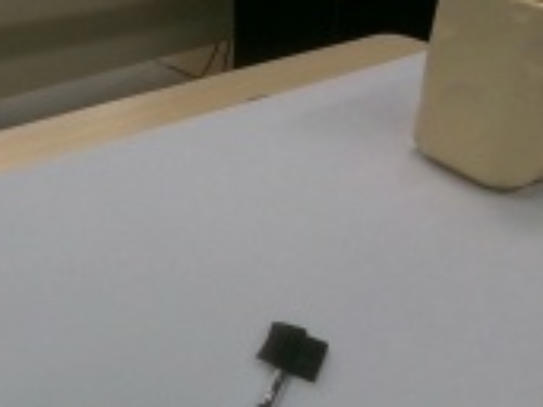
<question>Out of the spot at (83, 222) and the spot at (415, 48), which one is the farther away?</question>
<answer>The spot at (415, 48).</answer>
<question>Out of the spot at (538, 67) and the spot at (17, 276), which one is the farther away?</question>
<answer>The spot at (538, 67).</answer>
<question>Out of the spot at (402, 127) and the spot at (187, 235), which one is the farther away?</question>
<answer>The spot at (402, 127).</answer>
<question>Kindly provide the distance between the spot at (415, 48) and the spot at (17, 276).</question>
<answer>50.6 cm.</answer>
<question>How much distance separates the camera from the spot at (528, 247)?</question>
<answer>37.3 cm.</answer>
